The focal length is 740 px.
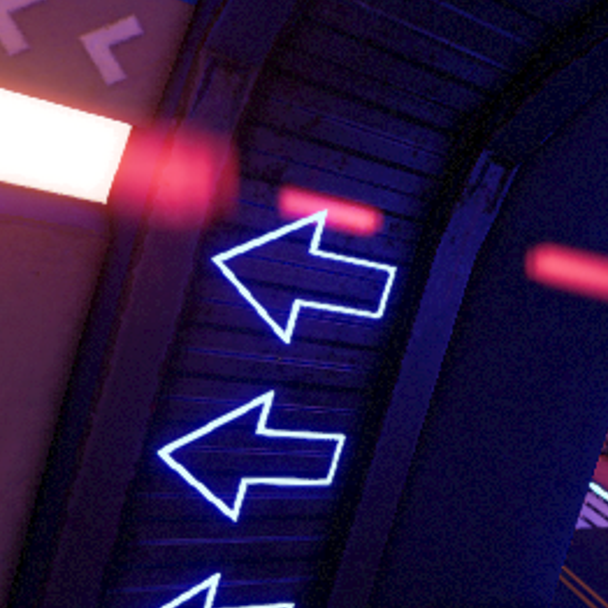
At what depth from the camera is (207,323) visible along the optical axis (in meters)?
5.35

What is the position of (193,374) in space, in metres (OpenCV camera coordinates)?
(-0.70, 0.46, 5.43)

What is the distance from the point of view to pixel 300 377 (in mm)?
5750

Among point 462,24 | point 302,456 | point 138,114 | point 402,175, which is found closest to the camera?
point 462,24

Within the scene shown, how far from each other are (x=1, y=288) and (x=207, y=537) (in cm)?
228

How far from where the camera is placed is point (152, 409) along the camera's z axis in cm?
514

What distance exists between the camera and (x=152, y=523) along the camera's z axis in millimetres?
5654

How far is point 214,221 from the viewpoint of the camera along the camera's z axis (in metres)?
5.14

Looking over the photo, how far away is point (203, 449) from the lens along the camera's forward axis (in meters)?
5.63

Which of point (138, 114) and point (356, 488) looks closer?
point (138, 114)

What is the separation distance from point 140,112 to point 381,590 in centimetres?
452

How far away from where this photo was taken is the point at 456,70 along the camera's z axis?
4.93 meters

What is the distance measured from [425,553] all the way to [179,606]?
219 centimetres

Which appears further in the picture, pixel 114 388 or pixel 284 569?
pixel 284 569

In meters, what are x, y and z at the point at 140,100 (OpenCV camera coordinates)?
(-0.99, -1.31, 4.89)

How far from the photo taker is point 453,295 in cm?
577

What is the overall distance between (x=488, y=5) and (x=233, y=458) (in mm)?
3654

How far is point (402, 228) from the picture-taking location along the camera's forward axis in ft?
18.7

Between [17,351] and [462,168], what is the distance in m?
3.33

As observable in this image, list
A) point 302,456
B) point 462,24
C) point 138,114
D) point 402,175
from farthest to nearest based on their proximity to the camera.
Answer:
point 302,456 > point 402,175 > point 138,114 > point 462,24

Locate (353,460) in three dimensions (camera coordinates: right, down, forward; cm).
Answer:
(45, 124, 615)

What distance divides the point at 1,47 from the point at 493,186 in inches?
130
